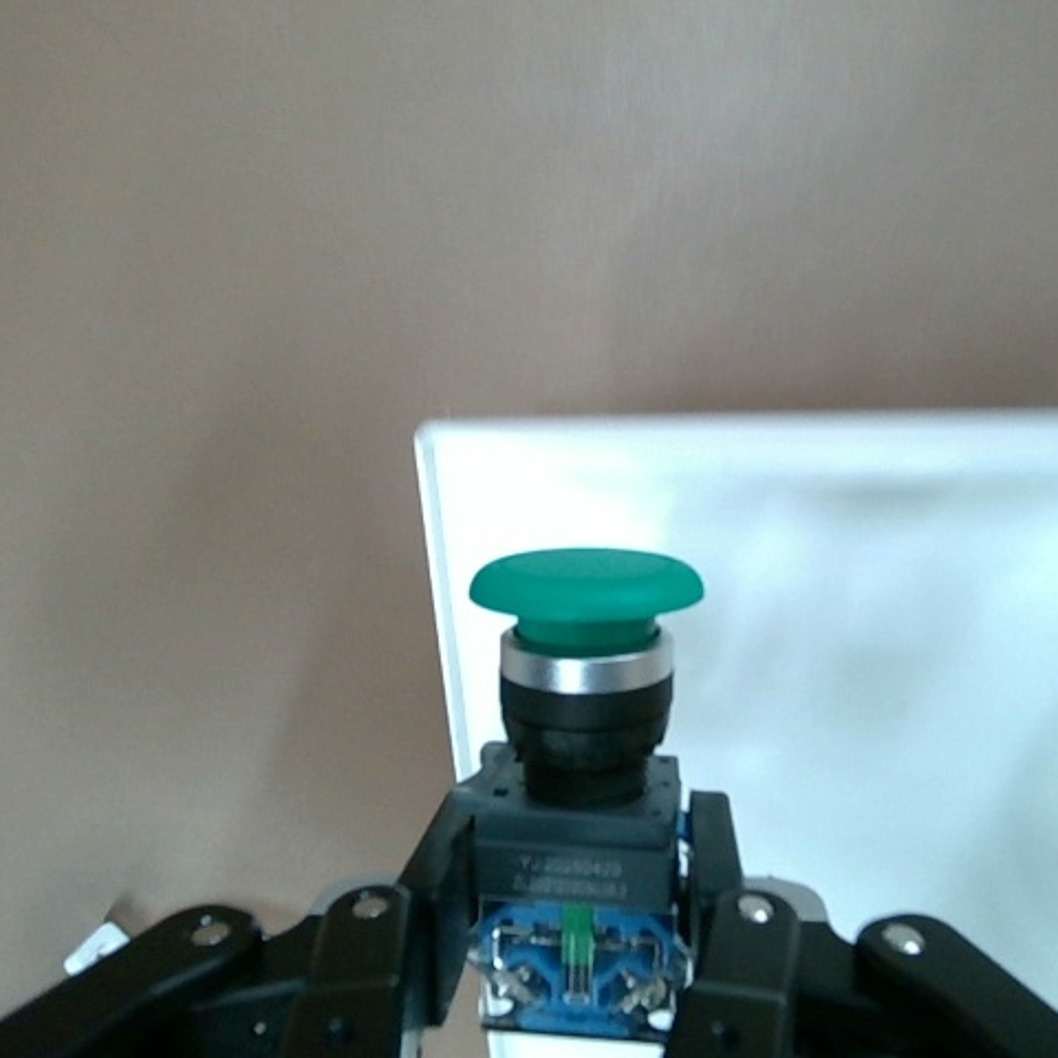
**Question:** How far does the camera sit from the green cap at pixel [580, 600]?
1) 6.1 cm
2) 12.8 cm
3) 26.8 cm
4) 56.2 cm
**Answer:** 2

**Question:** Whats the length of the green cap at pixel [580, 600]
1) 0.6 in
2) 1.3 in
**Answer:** 2

